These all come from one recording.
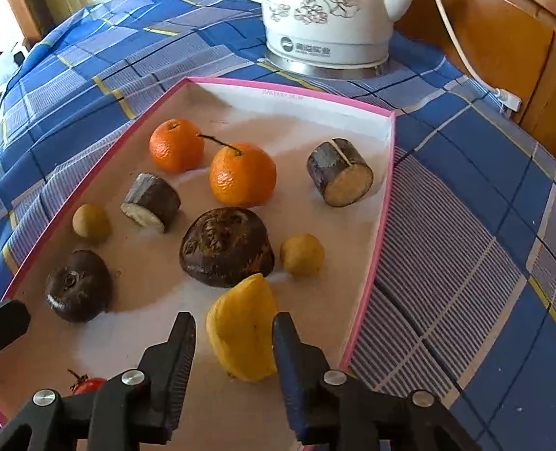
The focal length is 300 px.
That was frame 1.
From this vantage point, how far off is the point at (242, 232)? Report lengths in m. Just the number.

0.152

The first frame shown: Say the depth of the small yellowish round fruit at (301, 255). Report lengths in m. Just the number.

0.157

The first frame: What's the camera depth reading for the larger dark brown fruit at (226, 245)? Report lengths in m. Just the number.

0.147

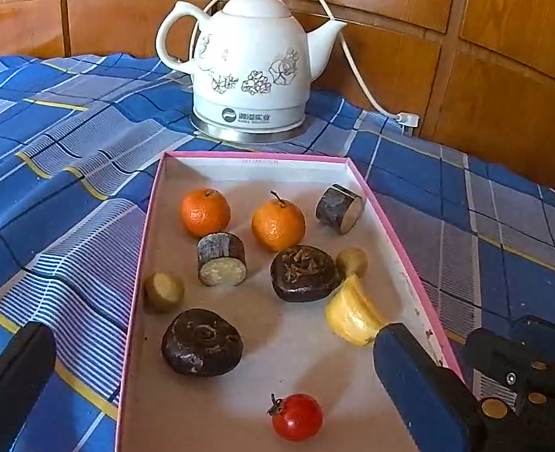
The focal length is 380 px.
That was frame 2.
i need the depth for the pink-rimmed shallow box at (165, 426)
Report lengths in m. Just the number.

0.172

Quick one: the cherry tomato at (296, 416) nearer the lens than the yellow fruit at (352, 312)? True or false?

true

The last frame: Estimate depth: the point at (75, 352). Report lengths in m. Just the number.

0.194

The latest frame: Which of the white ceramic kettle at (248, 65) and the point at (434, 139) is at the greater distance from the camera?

point at (434, 139)

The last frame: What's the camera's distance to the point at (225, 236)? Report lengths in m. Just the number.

0.253

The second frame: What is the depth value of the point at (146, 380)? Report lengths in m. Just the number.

0.191

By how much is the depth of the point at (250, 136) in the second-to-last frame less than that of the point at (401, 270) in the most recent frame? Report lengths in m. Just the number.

0.036

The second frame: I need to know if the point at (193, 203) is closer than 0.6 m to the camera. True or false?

true

